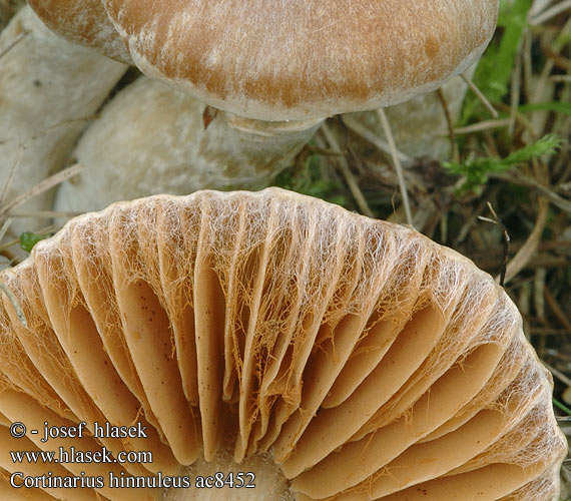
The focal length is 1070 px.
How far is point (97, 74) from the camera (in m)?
0.106
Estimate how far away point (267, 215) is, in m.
0.077
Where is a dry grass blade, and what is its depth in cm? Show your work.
Position in the image: (397, 164)
Endpoints: (381, 108), (412, 224)
Size in pixels = sqrt((412 - 381)**2 + (224 - 108)**2) = 120 px
Actual size ~ 1.2 cm
Distance from the camera = focal length * actual size / size in pixels = 1070 * 1.2 / 120 = 10.7 cm
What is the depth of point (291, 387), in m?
0.080
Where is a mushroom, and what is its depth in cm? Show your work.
Position in the image: (166, 151)
Endpoints: (74, 157), (299, 141)
Size in pixels = sqrt((299 - 74)**2 + (157 - 141)**2) = 226 px
Actual size ~ 2.2 cm
Distance from the camera = focal length * actual size / size in pixels = 1070 * 2.2 / 226 = 10.4 cm
